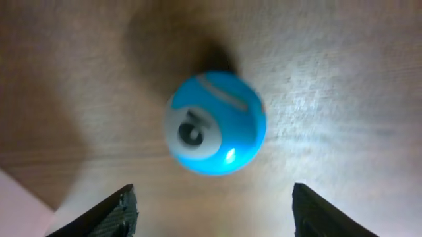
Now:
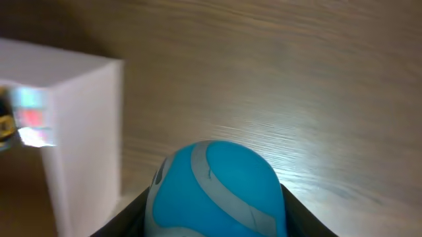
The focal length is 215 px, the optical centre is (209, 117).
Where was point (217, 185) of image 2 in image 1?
moved
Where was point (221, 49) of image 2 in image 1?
out of view
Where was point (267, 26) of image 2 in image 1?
out of view
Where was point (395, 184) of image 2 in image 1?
[405, 99]
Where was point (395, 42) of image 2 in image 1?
out of view
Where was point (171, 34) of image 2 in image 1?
out of view
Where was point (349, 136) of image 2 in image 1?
[294, 53]
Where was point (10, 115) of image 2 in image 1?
out of view
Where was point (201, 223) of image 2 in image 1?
moved
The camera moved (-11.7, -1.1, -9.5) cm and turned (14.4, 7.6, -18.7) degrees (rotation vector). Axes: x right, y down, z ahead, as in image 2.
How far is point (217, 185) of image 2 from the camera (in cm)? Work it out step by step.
In image 1: it moved, so can't triangulate
Depth by eye ≈ 7.2 cm
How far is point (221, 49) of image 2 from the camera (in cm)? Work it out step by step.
In image 1: out of view, so can't triangulate
Depth by eye ≈ 20.5 cm
